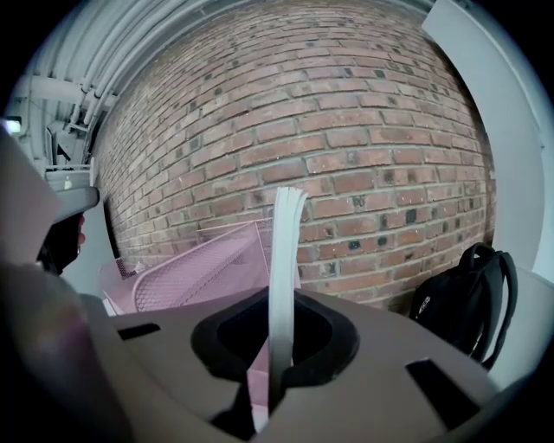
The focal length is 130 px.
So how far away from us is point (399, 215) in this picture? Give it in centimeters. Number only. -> 29
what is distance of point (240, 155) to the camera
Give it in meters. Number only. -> 0.34
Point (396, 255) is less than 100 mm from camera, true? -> Nope.
